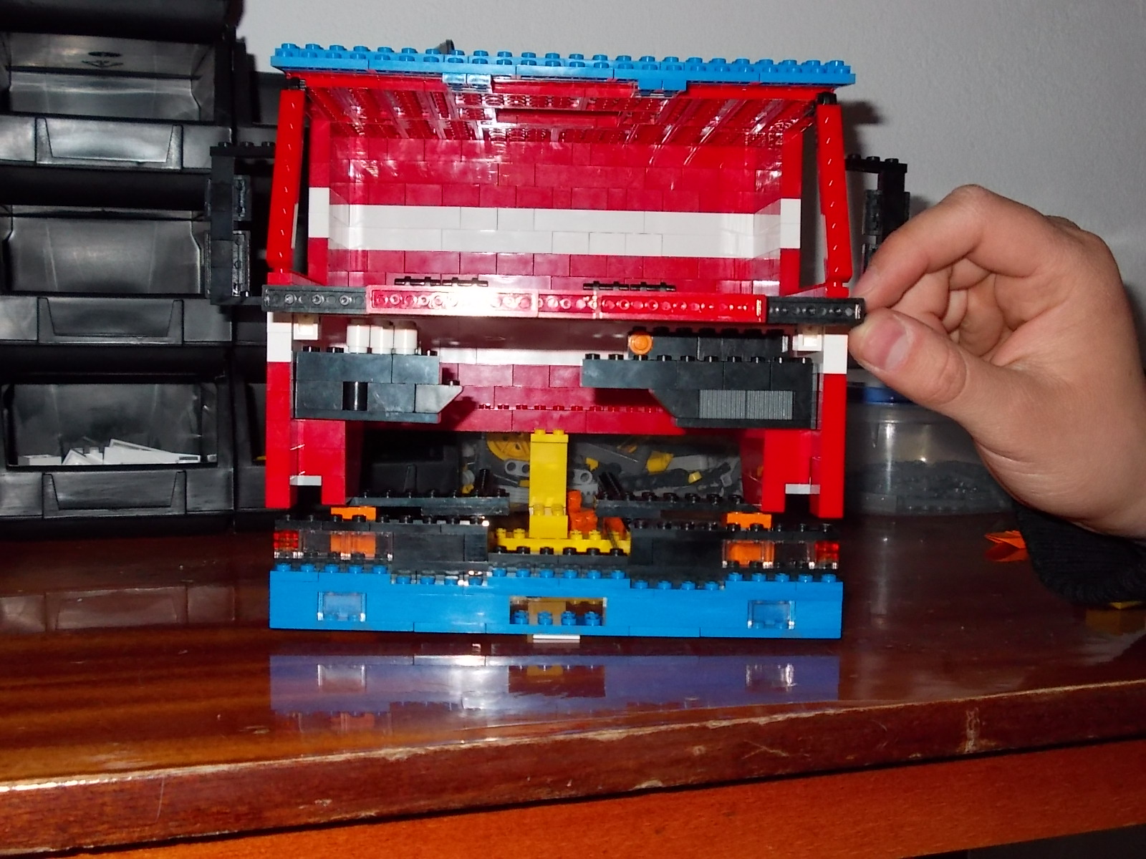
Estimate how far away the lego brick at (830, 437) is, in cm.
48.3
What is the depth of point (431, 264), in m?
0.62
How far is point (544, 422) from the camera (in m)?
0.62
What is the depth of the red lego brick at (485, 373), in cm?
62.5
